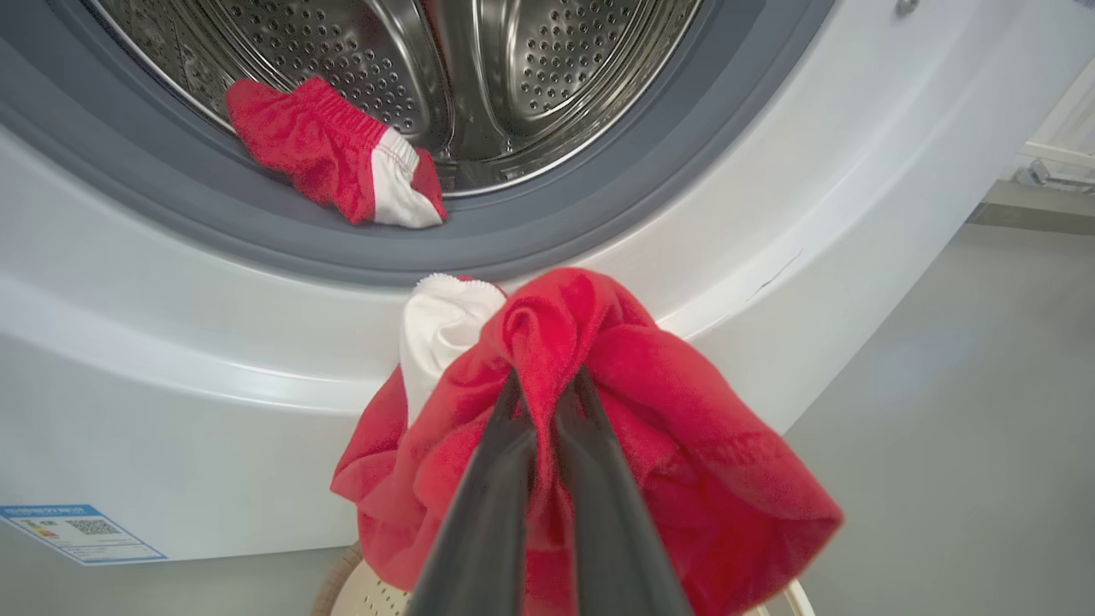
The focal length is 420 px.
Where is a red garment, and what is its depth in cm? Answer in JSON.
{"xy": [310, 135], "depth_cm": 20.4}
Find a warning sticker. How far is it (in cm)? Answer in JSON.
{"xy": [108, 548], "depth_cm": 29.4}
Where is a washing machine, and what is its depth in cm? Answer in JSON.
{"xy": [742, 152], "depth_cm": 19.9}
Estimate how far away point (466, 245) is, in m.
0.206
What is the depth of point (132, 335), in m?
0.191
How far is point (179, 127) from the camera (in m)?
0.177
